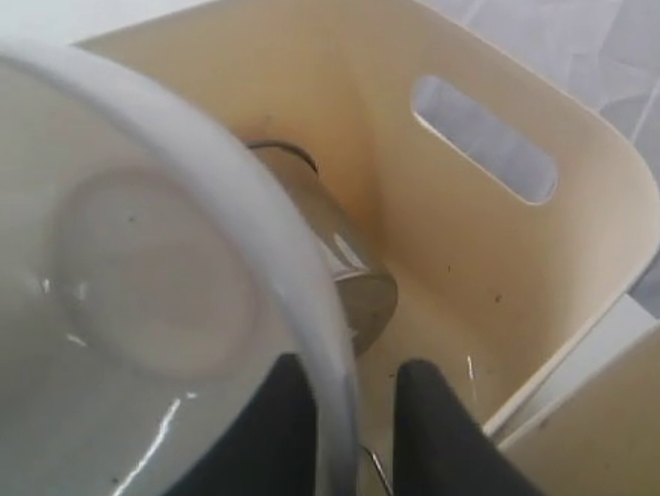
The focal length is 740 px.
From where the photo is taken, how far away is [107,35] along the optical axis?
0.248 m

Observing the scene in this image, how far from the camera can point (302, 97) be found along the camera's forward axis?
1.054ft

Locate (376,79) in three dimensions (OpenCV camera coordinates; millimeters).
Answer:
(20, -71, 310)

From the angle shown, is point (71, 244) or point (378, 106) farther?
point (378, 106)

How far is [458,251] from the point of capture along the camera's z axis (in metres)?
0.327

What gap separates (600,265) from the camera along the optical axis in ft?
0.809

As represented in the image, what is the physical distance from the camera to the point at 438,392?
0.320 ft

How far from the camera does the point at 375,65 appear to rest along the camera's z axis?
30.7cm

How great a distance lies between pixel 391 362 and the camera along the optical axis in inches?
12.95

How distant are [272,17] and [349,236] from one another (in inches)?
3.61

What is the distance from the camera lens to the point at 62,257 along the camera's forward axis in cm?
15.9

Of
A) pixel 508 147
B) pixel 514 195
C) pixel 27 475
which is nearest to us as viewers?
pixel 27 475

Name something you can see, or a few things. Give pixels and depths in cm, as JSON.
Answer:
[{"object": "bowl", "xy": [76, 334], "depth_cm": 16.4}]

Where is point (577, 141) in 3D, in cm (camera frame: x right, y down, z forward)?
(8.6, -3.7, 25.4)

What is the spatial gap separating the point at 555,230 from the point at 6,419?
0.195 m

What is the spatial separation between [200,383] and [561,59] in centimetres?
35.0

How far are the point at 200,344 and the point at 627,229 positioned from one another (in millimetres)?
143

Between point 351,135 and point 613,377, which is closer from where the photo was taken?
point 613,377
